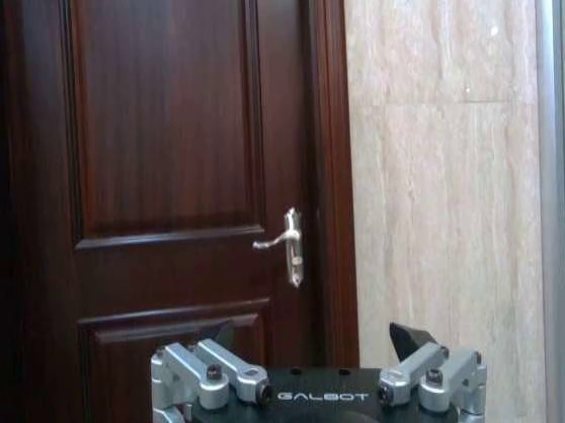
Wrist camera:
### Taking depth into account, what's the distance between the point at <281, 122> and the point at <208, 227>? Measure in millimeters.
261mm

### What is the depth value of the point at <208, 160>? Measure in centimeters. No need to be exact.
80cm

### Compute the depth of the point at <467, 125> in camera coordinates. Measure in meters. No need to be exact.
0.76m

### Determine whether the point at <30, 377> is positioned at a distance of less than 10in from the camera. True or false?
false

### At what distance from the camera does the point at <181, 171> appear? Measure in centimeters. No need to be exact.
79cm

